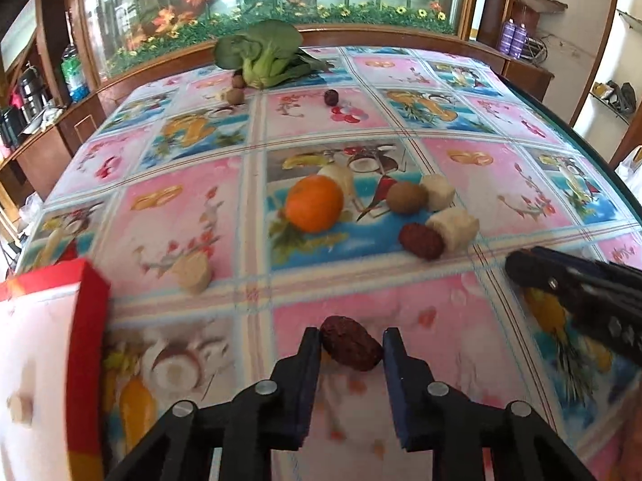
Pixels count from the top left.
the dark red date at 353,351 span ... 2.9cm
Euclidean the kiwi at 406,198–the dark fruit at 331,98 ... 17.6cm
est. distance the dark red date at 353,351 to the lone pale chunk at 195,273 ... 9.4cm
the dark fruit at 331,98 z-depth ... 26.0cm
